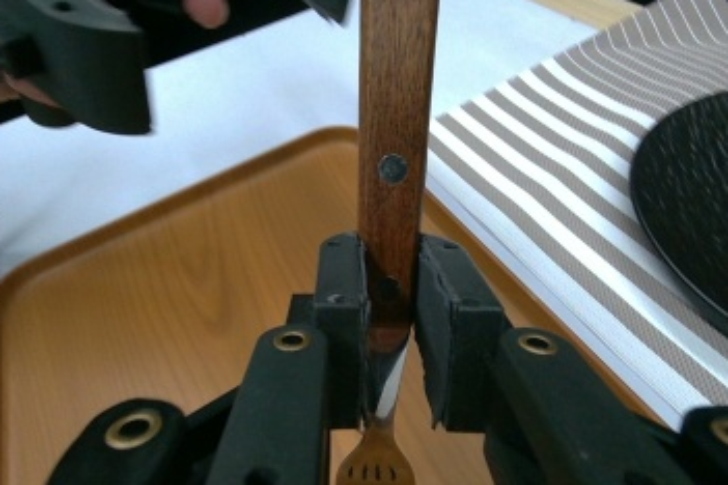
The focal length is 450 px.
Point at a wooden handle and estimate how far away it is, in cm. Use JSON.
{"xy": [382, 98], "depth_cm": 8.0}
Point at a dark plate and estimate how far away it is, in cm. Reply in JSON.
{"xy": [708, 158], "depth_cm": 25.9}
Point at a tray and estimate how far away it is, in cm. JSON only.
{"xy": [129, 316], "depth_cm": 26.0}
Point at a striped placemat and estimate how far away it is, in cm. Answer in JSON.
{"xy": [532, 148], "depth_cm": 30.2}
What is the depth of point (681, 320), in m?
0.215
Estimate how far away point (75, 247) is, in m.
0.292
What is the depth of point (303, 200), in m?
0.299
